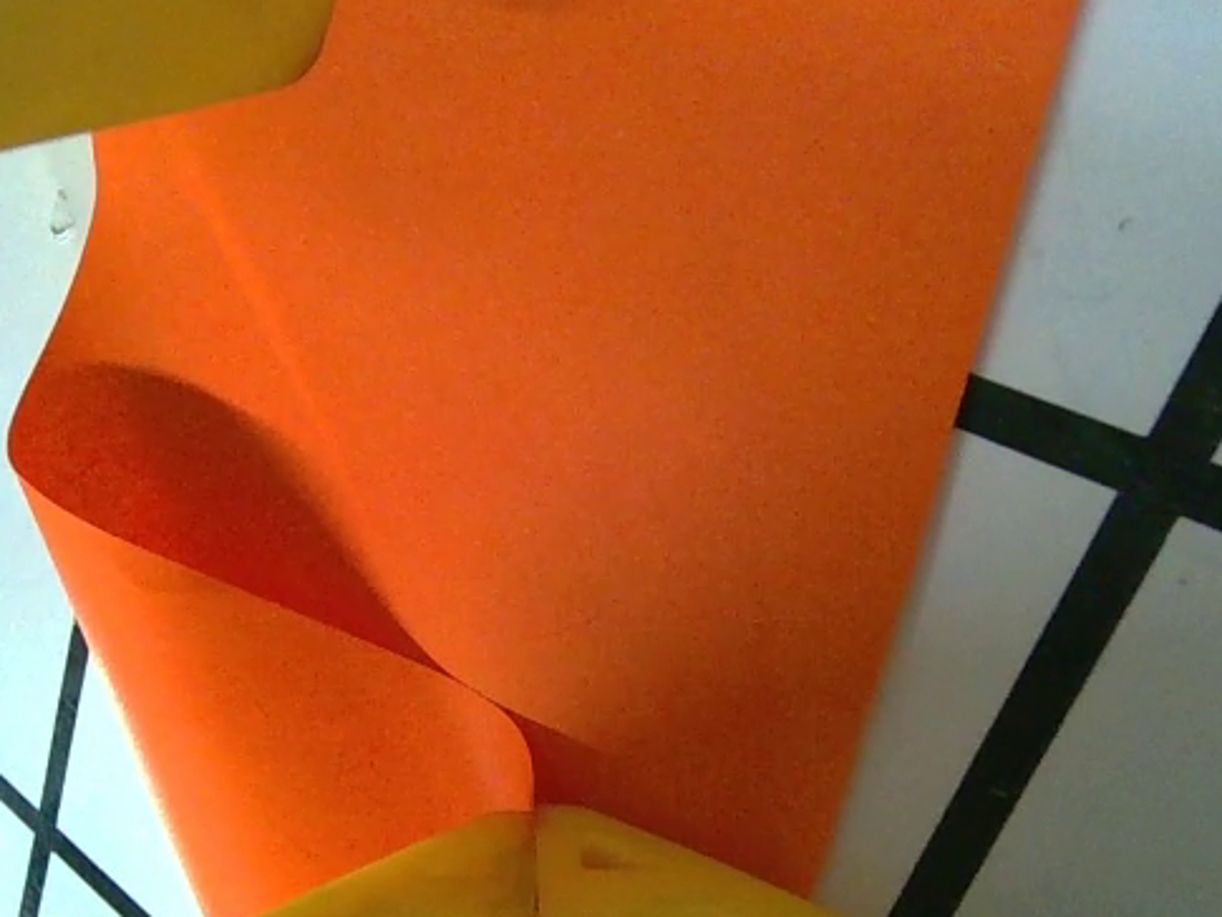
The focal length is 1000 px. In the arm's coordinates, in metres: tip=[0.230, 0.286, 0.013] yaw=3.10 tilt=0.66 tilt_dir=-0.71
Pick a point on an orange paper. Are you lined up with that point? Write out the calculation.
Orange paper: at (663, 336)
Spot straight below the gripper: (548, 852)
Error right in the image ≈ 0.014 m
Error up in the image ≈ 0.049 m
Image right, in the arm's axes = (cos(yaw), sin(yaw)) = (cos(3.10), sin(3.10)) = (-0.999, 0.042)
Image up, in the arm's axes = (-sin(yaw), cos(yaw)) = (-0.042, -0.999)
Move = error right × image right + error up × image up = 0.014 × (-0.999, 0.042) + 0.049 × (-0.042, -0.999) = (-0.016, -0.048) m
Target = tip + move = (0.230, 0.286) + (-0.016, -0.048) = (0.214, 0.238) m
Length of the move = √((-0.016)² + (-0.048)²) = 0.051 m
Lined up (within 0.02 m)? 0.051 ≥ 0.02, so no
